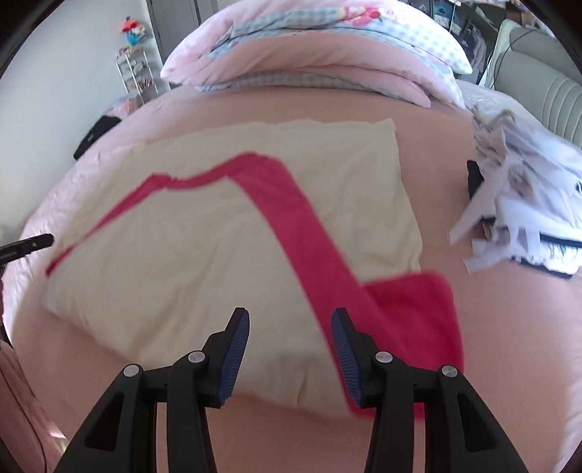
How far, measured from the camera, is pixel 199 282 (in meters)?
0.188

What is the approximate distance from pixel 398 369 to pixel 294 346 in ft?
0.311

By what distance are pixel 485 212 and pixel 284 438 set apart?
23.2 cm

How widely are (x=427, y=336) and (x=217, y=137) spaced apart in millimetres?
422

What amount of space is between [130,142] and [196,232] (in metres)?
0.563

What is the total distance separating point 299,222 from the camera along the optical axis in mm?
213

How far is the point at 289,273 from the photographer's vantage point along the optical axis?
0.185 metres

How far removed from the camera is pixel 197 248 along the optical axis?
0.698 ft

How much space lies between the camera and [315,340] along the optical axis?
14.8 cm

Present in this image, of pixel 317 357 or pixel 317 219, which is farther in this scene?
pixel 317 219

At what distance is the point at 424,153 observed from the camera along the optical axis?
0.301 metres

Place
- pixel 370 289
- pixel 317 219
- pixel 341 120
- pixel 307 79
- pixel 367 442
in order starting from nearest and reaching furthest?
1. pixel 367 442
2. pixel 370 289
3. pixel 317 219
4. pixel 341 120
5. pixel 307 79

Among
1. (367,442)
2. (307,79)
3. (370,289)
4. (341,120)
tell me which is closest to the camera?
(367,442)

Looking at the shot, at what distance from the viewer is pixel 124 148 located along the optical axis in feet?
1.629

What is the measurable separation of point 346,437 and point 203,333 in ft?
0.427

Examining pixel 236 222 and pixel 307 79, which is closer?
pixel 236 222

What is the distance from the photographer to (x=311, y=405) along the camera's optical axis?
11.9 cm

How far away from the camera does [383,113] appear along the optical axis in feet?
1.349

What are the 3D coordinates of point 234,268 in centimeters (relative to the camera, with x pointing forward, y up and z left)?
(19.3, -2.8, 4.9)

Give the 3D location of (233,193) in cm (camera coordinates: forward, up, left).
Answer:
(26.0, 5.1, 6.8)

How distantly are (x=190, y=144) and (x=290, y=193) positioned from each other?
0.893 feet

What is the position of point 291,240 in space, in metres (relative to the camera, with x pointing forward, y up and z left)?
(0.201, -0.004, 0.000)
